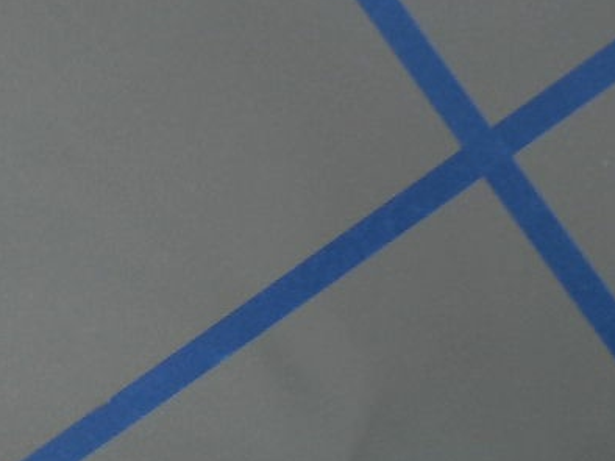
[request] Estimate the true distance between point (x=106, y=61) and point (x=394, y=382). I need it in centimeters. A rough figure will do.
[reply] 12 cm
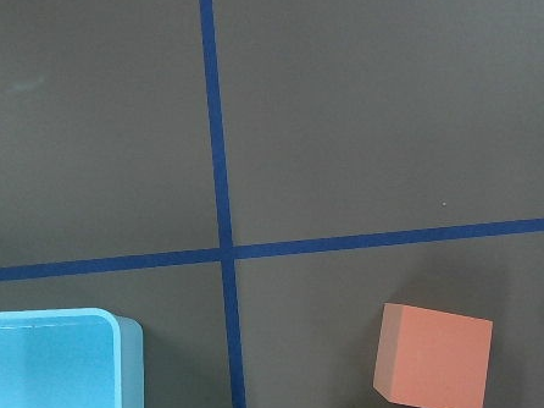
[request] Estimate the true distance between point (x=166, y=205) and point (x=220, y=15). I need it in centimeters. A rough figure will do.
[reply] 16 cm
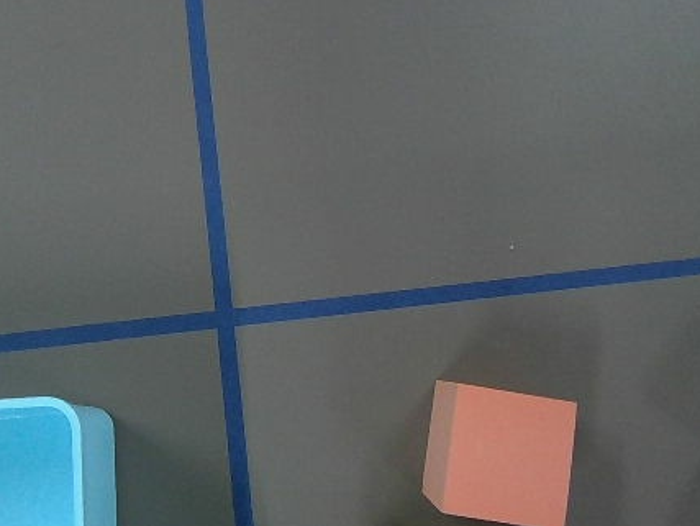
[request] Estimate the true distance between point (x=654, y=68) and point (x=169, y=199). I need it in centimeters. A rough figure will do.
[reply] 30 cm
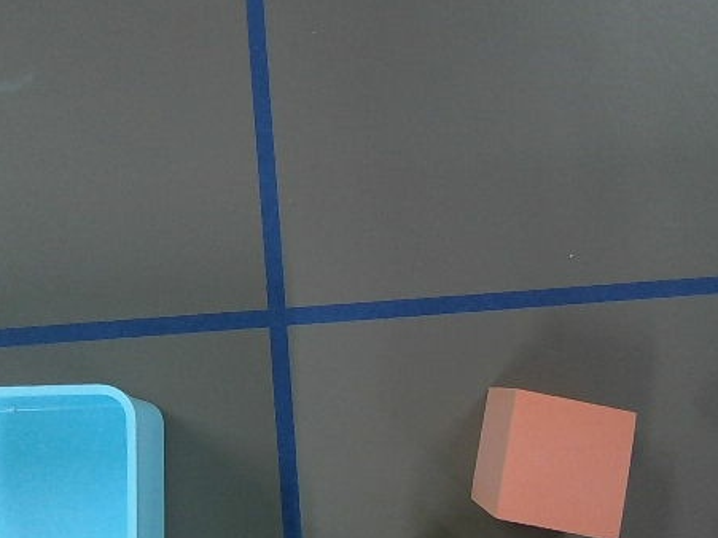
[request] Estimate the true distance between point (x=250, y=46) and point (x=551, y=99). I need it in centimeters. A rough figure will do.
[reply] 18 cm
